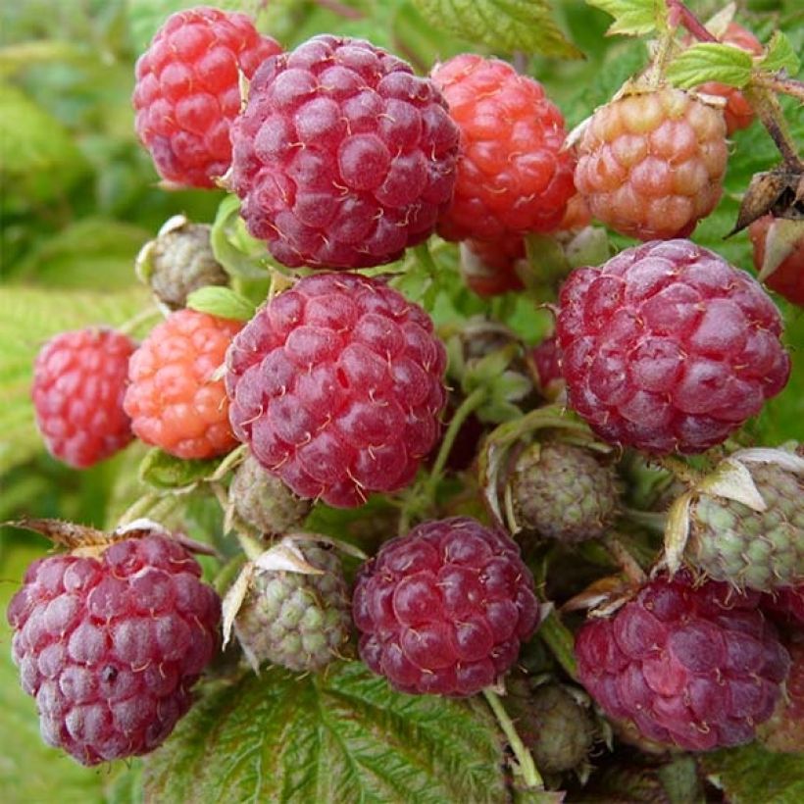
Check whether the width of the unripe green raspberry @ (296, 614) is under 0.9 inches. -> yes
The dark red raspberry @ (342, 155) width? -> I'd estimate 0.8 inches.
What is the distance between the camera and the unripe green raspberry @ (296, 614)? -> It's 6.1 inches away.
